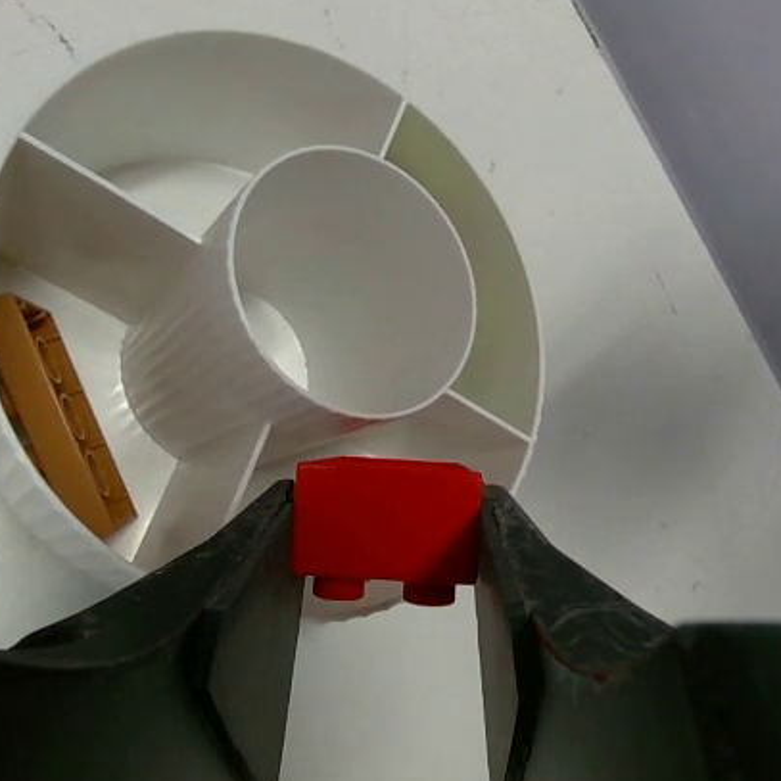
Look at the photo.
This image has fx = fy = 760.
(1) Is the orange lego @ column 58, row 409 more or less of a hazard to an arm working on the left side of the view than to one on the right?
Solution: More
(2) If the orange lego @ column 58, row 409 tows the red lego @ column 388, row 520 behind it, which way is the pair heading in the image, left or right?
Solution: Left
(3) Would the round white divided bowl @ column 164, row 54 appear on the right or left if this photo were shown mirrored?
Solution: Right
